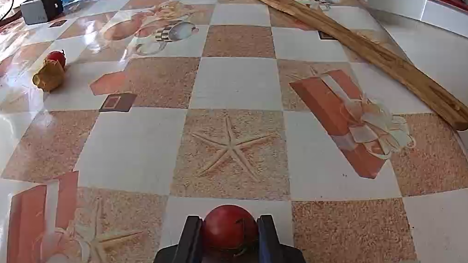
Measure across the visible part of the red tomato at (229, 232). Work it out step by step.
Actual span ≈ 2.1 cm
Edge pixels: (214, 209), (243, 253)
Span in the image = √((243 − 214)² + (253 − 209)²) = 53 px
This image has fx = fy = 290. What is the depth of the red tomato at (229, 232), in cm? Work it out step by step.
Depth = focal length × actual span / span in the image = 290 × 2.1 / 53 = 11.5 cm
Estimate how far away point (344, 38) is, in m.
0.230
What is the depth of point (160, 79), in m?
0.203
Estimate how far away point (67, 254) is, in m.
0.116
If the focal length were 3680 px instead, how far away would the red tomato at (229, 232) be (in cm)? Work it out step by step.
Depth = focal length × actual span / span in the image = 3680 × 2.1 / 53 = 145.8 cm
